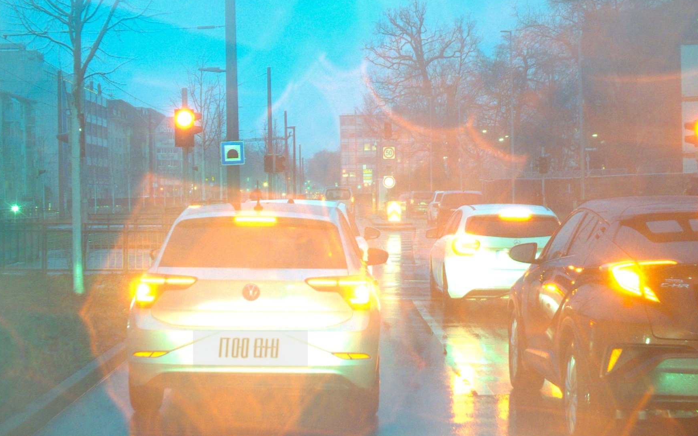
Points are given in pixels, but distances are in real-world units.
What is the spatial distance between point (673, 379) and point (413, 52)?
160ft

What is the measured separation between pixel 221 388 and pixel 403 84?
61083mm

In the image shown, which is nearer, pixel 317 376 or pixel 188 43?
pixel 317 376

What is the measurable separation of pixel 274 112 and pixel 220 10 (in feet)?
9.59

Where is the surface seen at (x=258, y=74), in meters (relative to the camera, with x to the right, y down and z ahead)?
(-2.31, -3.66, 35.38)

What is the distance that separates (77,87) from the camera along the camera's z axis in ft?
59.9

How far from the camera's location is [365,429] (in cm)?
882

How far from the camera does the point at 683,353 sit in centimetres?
738

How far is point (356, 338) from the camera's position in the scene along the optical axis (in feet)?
29.0

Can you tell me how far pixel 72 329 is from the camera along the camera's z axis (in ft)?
45.9

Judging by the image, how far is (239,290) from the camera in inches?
348

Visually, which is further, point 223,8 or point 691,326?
point 223,8

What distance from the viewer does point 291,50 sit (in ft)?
116

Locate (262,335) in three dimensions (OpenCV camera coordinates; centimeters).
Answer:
(-55, 75, 884)

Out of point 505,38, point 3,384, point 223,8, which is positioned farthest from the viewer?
point 223,8

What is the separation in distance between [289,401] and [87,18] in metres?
10.5

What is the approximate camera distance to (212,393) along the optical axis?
8781 millimetres

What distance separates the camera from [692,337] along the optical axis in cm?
740

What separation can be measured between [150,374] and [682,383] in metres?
3.41

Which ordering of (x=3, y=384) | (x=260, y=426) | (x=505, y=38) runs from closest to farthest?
(x=260, y=426)
(x=3, y=384)
(x=505, y=38)

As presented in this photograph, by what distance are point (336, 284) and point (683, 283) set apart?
240cm

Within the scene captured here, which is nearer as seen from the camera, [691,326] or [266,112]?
[691,326]

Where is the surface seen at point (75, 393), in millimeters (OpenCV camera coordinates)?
(-1899, 1209, 9545)
